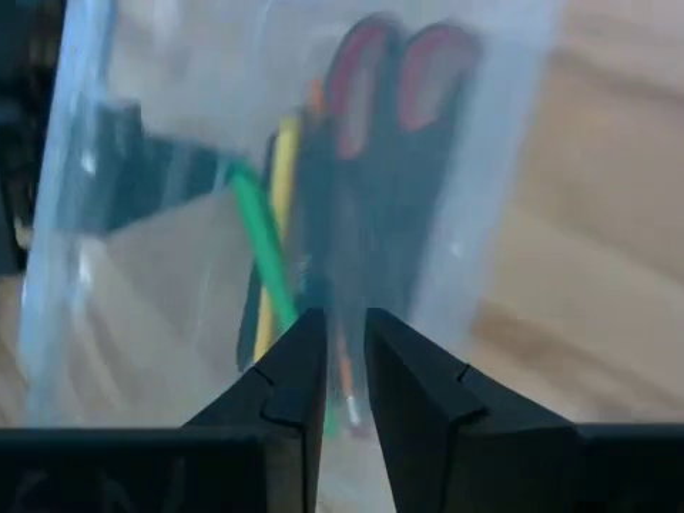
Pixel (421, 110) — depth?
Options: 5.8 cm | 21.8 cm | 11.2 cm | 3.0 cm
21.8 cm
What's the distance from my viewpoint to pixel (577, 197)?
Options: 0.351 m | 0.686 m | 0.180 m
0.180 m
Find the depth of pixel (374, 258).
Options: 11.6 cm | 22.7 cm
22.7 cm
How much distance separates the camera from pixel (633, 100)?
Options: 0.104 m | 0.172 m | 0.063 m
0.172 m
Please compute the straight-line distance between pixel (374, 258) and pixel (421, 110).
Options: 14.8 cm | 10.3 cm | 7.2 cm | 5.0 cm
7.2 cm
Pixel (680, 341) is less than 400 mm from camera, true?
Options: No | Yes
Yes
